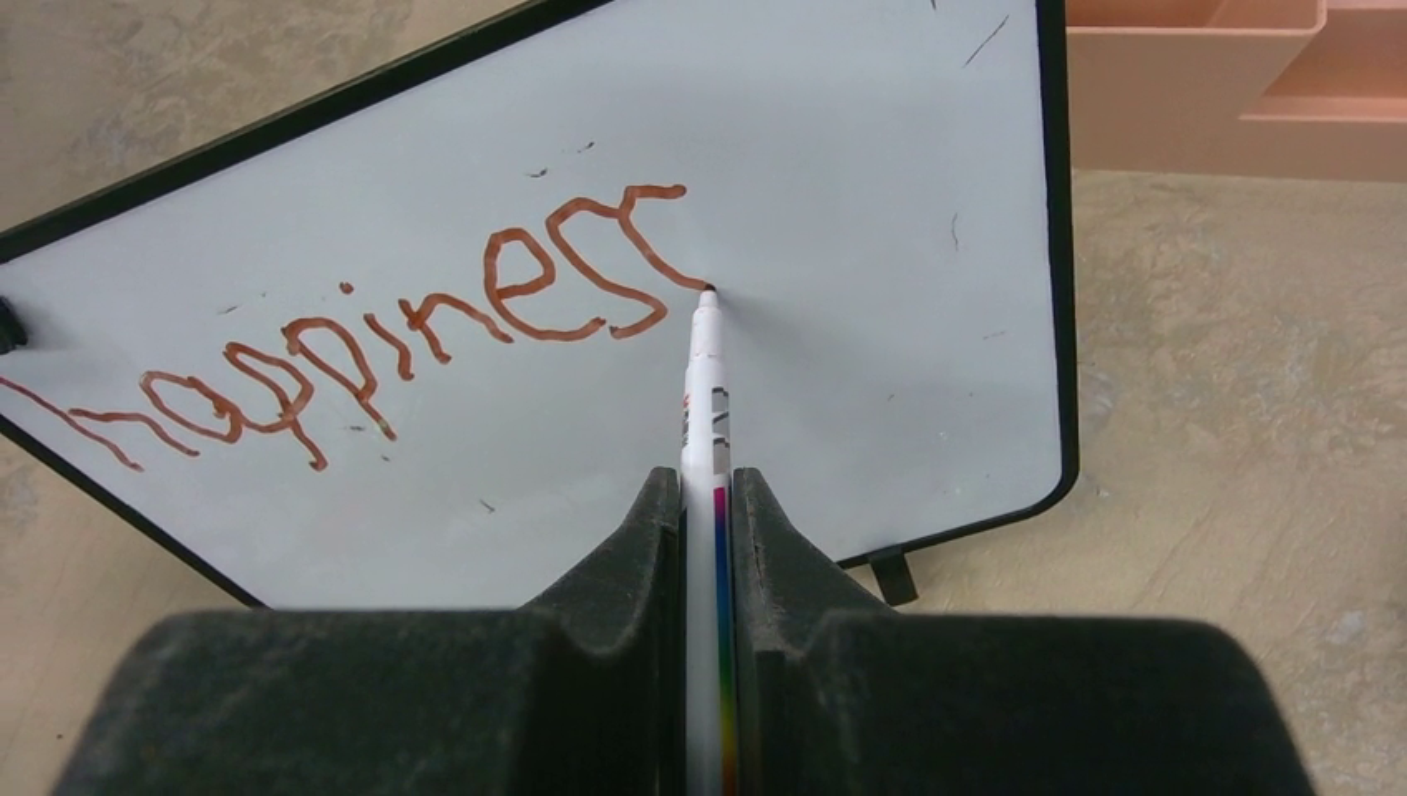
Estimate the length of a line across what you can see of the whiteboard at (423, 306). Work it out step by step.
Physical span ~ 27.6 cm
Edges: (24, 320), (1069, 285)
Span in pixels = sqrt((1069 - 24)**2 + (320 - 285)**2) = 1046 px
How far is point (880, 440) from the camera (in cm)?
22.8
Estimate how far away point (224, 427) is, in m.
0.213
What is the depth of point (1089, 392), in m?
0.292
